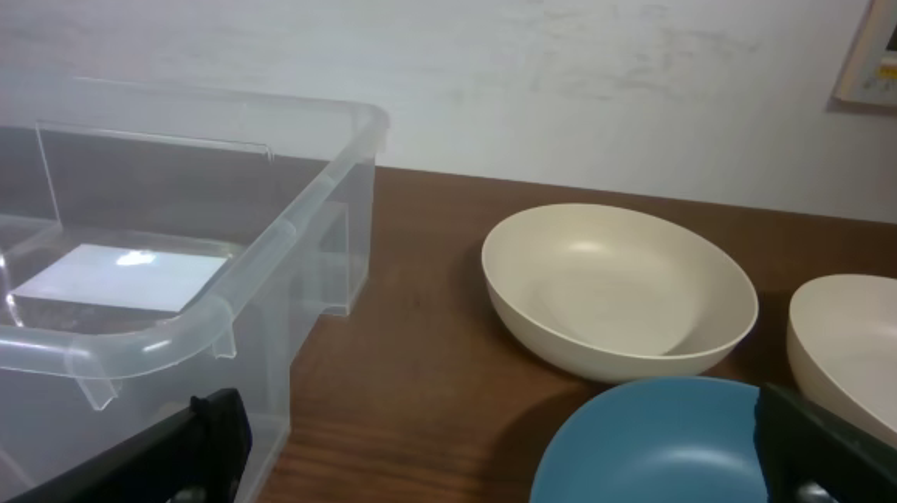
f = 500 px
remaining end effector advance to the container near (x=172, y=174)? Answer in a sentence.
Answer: In the pointing direction, the distance still to close between the jaws and the container near (x=172, y=174) is 32.1 cm.
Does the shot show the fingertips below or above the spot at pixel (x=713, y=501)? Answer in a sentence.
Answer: The fingertips appear above the spot at pixel (x=713, y=501) in the shot.
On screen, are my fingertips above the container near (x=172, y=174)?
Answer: No.
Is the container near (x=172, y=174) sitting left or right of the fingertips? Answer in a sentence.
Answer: Relative to the end effector, the container near (x=172, y=174) falls on the left.
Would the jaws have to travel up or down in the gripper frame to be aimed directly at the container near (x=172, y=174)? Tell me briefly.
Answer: Move the gripper down.
